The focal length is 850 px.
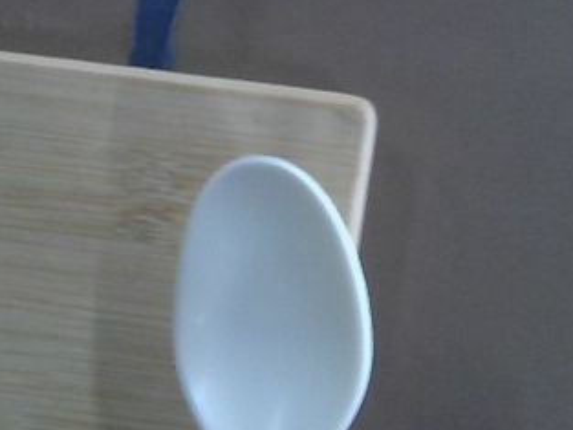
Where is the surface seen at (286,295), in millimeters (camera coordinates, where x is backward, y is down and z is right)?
(-162, 15, 0)

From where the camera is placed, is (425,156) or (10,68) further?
(425,156)

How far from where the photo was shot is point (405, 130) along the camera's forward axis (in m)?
0.188

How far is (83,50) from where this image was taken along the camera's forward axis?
0.181 metres

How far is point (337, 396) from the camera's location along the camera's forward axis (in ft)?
0.519

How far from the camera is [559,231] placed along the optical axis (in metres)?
0.193

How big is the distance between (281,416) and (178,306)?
0.028 m

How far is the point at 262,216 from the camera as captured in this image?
16.5cm

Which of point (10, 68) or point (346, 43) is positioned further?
point (346, 43)

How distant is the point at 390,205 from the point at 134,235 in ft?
0.188

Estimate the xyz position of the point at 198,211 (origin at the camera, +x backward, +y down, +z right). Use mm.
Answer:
(-165, -1, -17)

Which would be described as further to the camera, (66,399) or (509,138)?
(509,138)

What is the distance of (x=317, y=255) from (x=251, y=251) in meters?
0.013

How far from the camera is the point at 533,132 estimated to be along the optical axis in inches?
7.52

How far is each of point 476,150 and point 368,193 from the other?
2.5 cm

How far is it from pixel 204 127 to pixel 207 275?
3.0cm

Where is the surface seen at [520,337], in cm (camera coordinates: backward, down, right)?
(-19.5, 2.7, 5.1)

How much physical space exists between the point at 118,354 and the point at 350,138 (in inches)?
2.51

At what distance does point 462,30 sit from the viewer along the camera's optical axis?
0.188 m

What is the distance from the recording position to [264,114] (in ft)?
0.557

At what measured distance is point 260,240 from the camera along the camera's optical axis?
164 millimetres
